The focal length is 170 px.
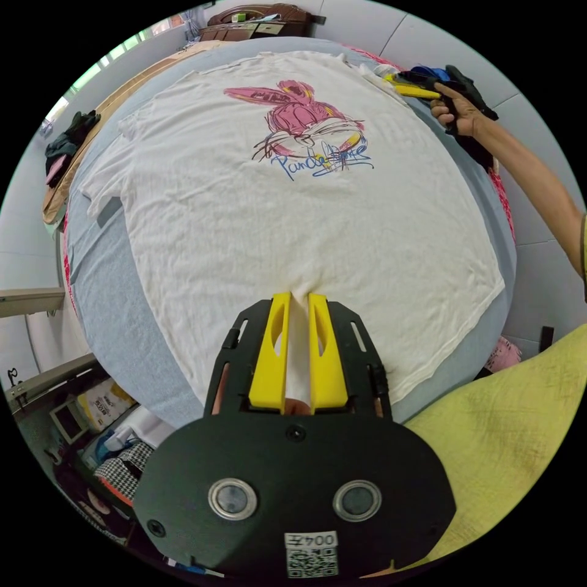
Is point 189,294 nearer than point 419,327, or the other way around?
point 189,294

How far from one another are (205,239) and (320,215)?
0.128 meters

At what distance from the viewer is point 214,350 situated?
0.562 feet

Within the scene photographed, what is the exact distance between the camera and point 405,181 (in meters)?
0.186

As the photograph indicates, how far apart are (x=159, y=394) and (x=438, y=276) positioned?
42.4 centimetres

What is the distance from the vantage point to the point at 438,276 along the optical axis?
7.80 inches

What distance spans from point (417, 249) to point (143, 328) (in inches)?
14.54

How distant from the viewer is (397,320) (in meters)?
0.193

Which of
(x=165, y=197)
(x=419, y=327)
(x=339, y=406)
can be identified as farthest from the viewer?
(x=419, y=327)

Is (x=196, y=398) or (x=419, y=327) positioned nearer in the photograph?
(x=196, y=398)

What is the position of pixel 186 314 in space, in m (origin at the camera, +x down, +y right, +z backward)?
(0.017, -0.122, -0.166)

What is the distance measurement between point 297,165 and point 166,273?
0.651 feet

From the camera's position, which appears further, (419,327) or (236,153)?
(419,327)

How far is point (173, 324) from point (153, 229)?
0.119 metres

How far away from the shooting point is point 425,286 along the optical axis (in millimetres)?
196

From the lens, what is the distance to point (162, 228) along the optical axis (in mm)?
158

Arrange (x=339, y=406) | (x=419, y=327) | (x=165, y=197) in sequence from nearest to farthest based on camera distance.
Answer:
(x=339, y=406) → (x=165, y=197) → (x=419, y=327)

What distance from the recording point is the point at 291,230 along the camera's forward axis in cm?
17.4

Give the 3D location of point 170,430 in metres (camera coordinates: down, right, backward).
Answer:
(0.199, -0.191, -0.169)

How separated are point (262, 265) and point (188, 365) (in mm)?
144

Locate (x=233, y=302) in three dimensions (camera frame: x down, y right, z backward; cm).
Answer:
(0.3, -6.6, -17.2)

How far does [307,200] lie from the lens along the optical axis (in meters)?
0.174

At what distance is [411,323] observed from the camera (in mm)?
196
